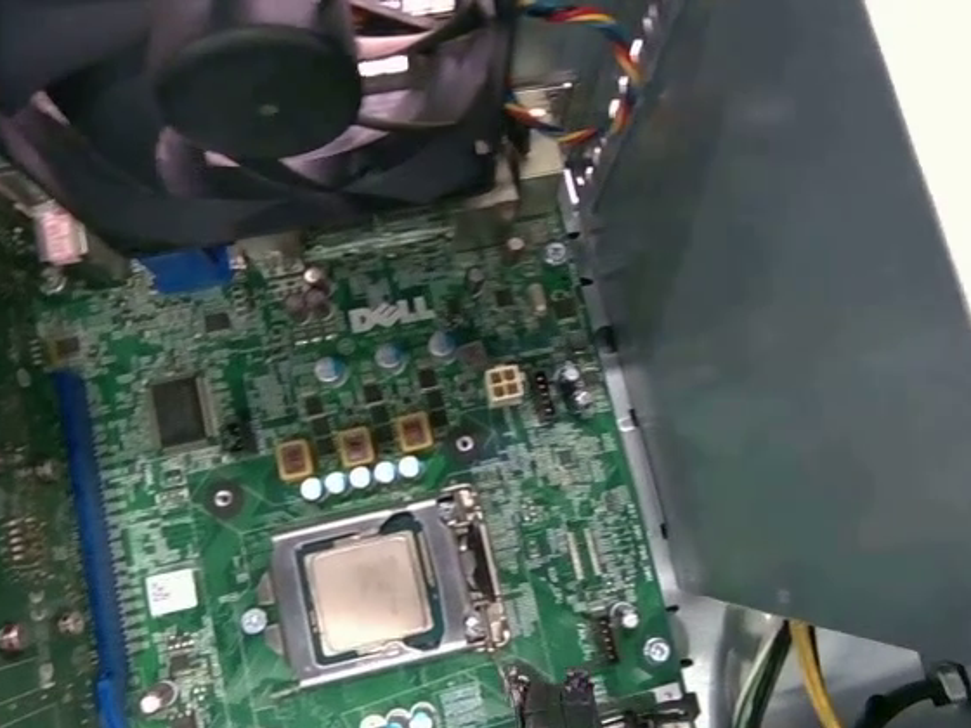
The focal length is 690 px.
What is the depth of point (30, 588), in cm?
16.5
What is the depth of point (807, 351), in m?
0.12
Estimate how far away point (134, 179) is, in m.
0.15
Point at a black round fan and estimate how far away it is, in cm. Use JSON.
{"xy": [181, 122], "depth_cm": 12.4}
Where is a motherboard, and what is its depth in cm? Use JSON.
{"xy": [351, 475], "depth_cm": 20.6}
